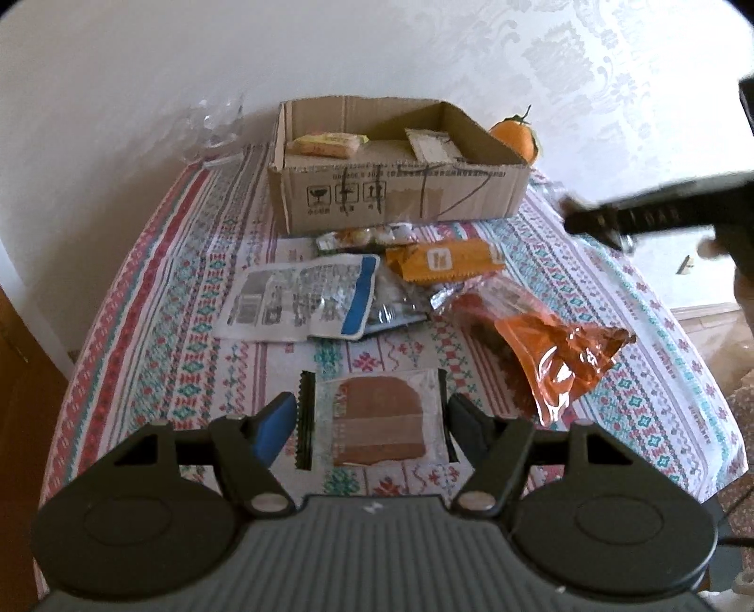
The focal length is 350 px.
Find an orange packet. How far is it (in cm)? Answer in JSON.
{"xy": [448, 260], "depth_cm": 22.7}
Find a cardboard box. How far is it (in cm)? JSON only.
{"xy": [381, 185], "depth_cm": 29.1}
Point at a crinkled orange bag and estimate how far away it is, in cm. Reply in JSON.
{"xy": [564, 360], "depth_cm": 20.8}
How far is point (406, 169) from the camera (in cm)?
28.1
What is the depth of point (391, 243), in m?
0.285
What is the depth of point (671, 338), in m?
0.252
